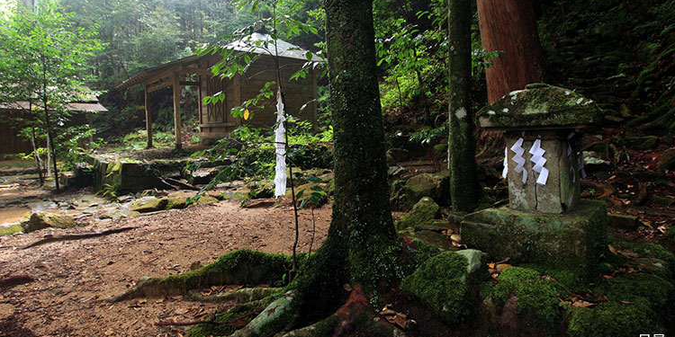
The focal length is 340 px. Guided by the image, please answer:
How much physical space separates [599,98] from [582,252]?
6.85 metres

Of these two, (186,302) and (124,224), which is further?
(124,224)

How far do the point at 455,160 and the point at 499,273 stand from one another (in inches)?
77.9

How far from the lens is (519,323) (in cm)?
198

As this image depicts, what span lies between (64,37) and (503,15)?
1265 centimetres

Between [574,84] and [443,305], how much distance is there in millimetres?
8173

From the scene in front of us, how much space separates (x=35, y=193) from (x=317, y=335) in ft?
43.4

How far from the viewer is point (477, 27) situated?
1023cm

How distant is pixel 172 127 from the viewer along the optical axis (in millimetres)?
24121

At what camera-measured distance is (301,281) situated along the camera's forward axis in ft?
8.26

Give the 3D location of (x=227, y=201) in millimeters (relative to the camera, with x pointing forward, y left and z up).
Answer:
(8713, 2840, -853)

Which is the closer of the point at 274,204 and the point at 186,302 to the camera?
the point at 186,302

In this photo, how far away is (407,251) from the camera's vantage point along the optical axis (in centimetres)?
248

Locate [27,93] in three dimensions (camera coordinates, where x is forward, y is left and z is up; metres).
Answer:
(10.47, 9.68, 2.37)

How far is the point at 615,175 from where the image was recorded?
17.9 ft

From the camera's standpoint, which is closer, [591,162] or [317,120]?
[591,162]

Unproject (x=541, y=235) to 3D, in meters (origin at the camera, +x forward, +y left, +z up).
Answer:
(2.43, -1.46, -0.48)

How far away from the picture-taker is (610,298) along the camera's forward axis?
2010 millimetres

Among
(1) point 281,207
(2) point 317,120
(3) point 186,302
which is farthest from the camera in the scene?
(2) point 317,120

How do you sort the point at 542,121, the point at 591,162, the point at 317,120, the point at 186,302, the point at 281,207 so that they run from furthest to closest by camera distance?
the point at 317,120
the point at 281,207
the point at 591,162
the point at 186,302
the point at 542,121

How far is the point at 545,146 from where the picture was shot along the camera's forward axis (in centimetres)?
252

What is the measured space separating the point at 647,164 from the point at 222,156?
254 inches

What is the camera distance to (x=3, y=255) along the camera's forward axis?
15.9ft
